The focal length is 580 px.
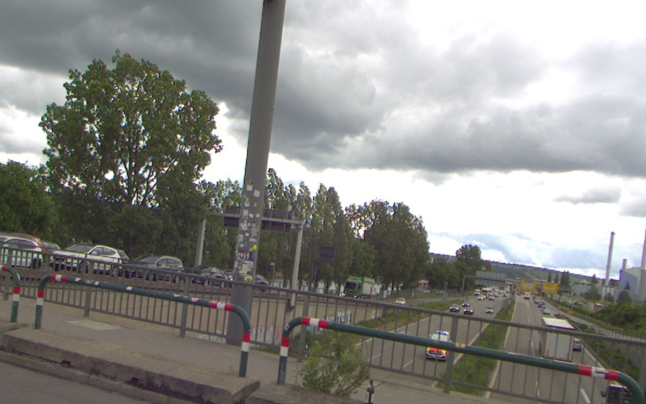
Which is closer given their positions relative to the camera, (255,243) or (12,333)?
(12,333)

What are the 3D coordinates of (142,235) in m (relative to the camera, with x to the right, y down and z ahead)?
(-15.80, 2.79, 49.02)

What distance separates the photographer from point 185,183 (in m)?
52.2

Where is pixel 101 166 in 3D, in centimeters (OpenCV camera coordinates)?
(-1991, -313, 5061)

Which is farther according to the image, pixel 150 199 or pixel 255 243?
pixel 150 199

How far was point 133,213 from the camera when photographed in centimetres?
4906

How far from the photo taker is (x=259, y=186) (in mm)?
9242

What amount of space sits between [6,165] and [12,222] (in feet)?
15.0

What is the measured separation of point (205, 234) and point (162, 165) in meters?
14.8

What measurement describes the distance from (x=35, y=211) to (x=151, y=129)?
1404cm

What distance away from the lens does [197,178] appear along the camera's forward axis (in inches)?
2153

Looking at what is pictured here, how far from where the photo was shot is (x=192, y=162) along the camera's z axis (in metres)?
51.3

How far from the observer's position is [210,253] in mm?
65281

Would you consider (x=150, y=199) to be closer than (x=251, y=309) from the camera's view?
No

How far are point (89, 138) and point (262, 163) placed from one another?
4251 centimetres

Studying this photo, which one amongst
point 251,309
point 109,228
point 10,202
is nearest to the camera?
point 251,309

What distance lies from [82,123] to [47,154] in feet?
13.8

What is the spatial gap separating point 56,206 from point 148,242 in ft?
29.0

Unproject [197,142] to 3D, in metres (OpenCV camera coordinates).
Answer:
(-11.72, -5.28, 53.73)

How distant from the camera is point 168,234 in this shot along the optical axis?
169 feet

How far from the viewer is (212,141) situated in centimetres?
5416

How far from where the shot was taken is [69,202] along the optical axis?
164 feet

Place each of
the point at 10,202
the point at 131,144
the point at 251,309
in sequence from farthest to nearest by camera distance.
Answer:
the point at 131,144, the point at 10,202, the point at 251,309
